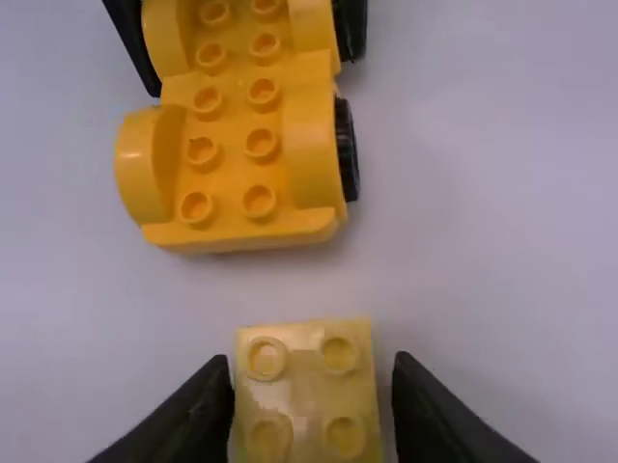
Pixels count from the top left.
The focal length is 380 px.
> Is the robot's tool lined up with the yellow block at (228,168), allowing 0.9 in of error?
No.
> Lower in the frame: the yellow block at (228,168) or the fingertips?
The fingertips.
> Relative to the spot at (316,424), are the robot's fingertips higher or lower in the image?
Higher.
